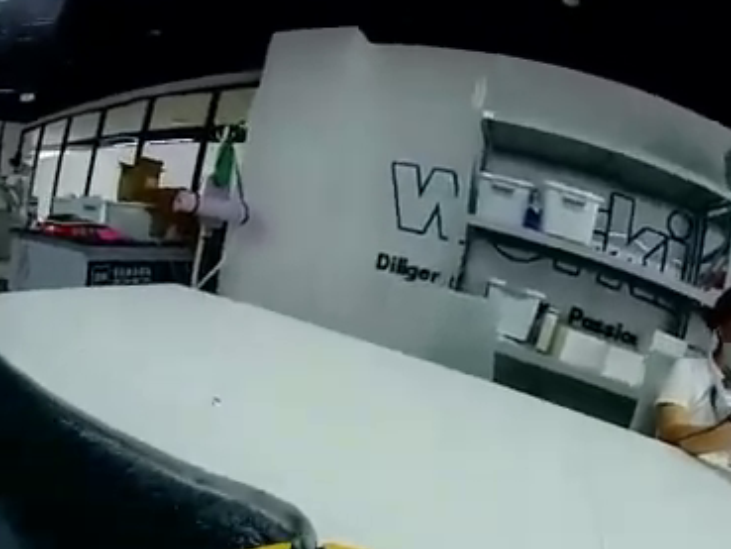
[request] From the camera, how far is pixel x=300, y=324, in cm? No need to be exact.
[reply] About 110 centimeters.
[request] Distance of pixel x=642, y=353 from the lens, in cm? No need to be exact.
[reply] It's 181 centimeters away.
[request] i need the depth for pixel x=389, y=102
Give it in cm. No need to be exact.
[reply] It's 278 centimeters away.
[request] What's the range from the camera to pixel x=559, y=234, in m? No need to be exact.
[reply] About 1.80 meters from the camera.
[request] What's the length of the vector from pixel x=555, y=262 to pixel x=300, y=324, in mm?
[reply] ~1907 millimeters
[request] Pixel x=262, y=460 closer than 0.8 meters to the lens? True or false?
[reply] True.
